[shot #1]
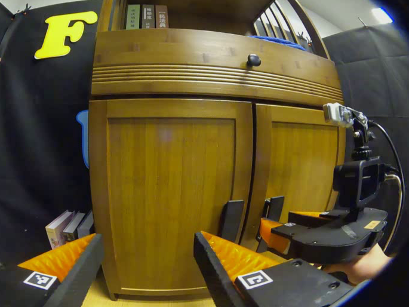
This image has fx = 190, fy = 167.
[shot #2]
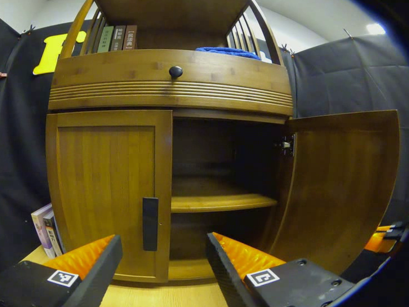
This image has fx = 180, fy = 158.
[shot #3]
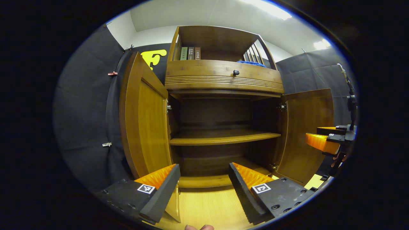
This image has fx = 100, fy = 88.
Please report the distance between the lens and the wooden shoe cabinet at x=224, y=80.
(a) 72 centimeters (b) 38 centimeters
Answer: (b) 38 centimeters
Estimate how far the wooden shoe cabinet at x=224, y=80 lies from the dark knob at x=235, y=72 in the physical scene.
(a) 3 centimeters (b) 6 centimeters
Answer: (b) 6 centimeters
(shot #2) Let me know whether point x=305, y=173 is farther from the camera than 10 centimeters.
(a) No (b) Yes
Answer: (b) Yes
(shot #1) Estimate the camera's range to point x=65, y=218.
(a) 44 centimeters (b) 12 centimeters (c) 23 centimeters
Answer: (a) 44 centimeters
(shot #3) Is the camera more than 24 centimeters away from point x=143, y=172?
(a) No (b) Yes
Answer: (a) No
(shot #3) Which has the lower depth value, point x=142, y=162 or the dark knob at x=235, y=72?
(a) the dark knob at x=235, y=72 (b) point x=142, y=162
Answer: (b) point x=142, y=162
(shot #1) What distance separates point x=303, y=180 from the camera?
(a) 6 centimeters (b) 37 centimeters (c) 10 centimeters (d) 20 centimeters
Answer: (b) 37 centimeters
